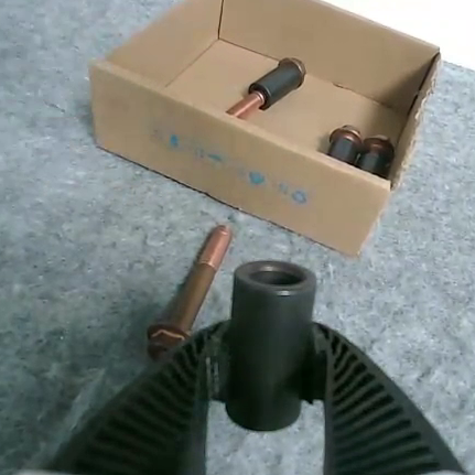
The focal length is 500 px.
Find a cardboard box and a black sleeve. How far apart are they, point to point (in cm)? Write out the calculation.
Cardboard box: pixel (237, 163), depth ≈ 23.7 cm
Black sleeve: pixel (273, 305), depth ≈ 11.3 cm
Difference in the image plane ≈ 5.6 cm
Depth difference = 23.7 − 11.3 = 12.4 cm
Straight-line distance = √(difference in the image plane² + depth difference²) = √(5.6² + 12.4²) = 13.6 cm
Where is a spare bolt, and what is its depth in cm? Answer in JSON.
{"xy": [190, 295], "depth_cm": 21.1}
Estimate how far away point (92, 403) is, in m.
0.183
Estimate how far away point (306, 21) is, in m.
0.331
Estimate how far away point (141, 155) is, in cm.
25.7
